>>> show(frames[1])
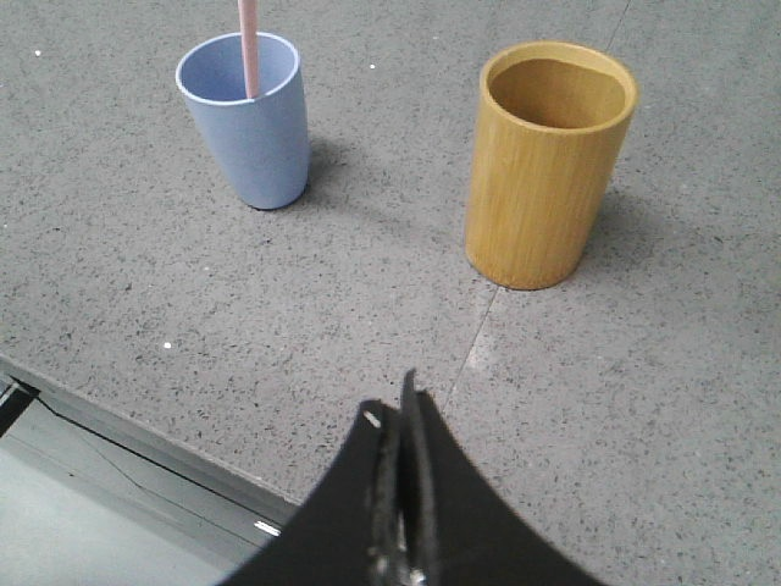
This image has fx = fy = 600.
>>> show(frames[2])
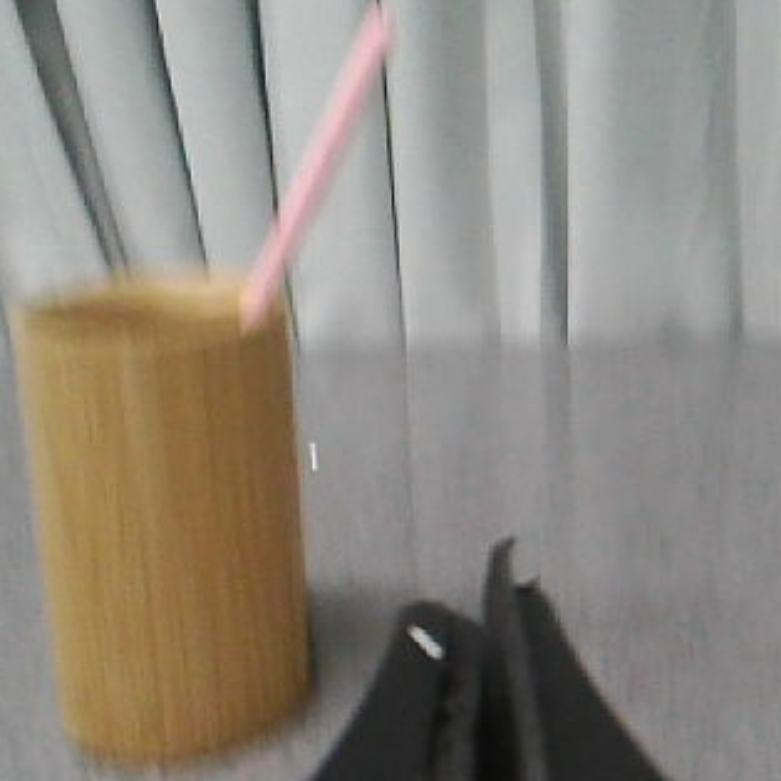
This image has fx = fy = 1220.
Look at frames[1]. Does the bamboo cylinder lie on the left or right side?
Right

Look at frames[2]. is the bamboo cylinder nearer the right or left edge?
Left

